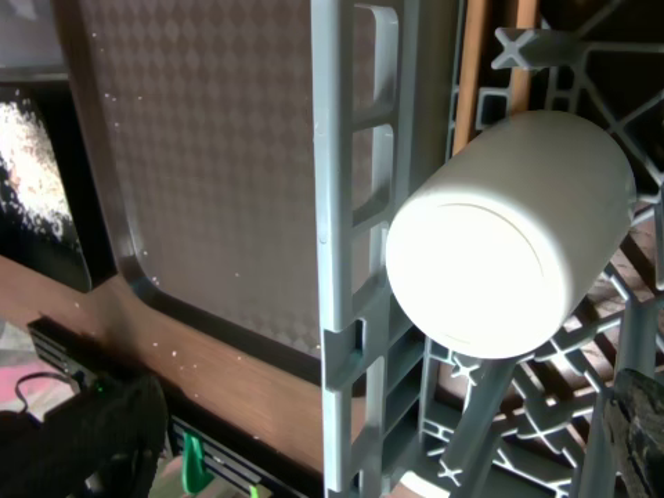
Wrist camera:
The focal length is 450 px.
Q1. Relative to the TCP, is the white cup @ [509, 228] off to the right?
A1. yes

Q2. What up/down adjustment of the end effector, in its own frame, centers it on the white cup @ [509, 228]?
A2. up by 1.1 in

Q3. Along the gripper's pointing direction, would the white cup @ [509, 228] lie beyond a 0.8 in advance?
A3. yes

